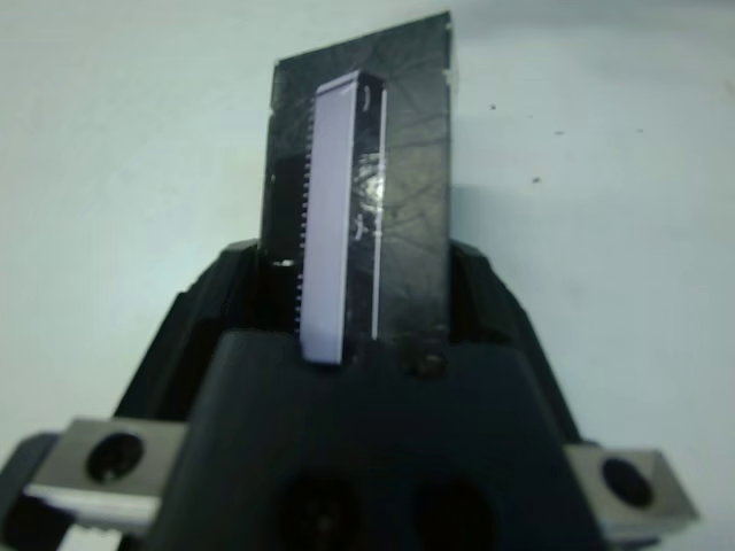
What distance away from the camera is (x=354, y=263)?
8.8 centimetres

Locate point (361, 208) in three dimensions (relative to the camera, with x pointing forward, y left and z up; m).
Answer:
(0.090, -0.003, 0.018)

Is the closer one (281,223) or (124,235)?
(281,223)

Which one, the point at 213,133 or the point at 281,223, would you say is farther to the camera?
the point at 213,133

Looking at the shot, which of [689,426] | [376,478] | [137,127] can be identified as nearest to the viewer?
[376,478]

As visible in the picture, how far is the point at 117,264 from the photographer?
158mm

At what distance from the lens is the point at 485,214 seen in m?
0.149

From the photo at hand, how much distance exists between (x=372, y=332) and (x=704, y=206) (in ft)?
0.534

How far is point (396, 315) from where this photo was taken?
0.273 ft

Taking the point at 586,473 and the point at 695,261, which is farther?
the point at 695,261

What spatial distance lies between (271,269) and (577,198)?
0.443ft

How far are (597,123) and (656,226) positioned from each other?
0.057 m

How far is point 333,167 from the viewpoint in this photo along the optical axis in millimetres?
95

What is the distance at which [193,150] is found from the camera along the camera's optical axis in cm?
17.9

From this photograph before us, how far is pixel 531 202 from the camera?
0.489ft

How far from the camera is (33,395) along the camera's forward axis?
139 mm

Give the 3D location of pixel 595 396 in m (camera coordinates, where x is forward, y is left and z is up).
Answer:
(0.120, -0.087, -0.043)

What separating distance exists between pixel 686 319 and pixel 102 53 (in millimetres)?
346

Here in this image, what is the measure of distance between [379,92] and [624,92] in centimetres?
15.2

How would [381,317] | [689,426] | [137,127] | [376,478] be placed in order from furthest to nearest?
[137,127] > [689,426] > [381,317] > [376,478]

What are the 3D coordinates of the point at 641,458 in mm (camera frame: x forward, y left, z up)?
(50, -44, -28)

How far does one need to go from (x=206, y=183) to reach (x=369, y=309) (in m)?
0.128

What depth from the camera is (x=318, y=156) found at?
0.098m
